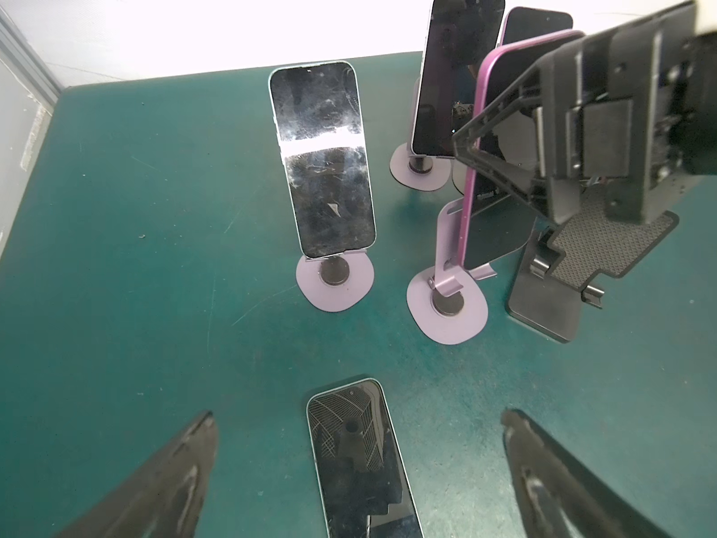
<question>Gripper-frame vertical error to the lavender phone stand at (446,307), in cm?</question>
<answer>Shift 9.9 cm down.</answer>
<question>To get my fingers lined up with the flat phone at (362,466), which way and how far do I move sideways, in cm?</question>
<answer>Maybe 0.5 cm right.</answer>
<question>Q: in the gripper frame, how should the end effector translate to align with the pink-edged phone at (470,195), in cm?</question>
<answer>Slide 8.2 cm right and 2.9 cm up.</answer>
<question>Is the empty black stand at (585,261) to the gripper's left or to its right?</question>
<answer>Easy: right.</answer>
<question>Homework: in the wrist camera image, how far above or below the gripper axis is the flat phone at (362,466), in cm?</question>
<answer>Looks like 17.3 cm down.</answer>
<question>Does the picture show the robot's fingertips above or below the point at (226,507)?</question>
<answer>In the picture, the robot's fingertips are above the point at (226,507).</answer>
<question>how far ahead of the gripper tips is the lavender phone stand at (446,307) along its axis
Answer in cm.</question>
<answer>Looks like 20.1 cm.</answer>
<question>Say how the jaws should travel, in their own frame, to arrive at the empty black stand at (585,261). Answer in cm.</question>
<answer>Go 21.5 cm right, 4.0 cm down and 18.5 cm forward.</answer>
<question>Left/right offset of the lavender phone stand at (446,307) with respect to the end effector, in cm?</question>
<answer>I'd say 9.6 cm right.</answer>
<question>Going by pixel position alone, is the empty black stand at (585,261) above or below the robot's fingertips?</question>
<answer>In the camera image, the empty black stand at (585,261) is above the robot's fingertips.</answer>
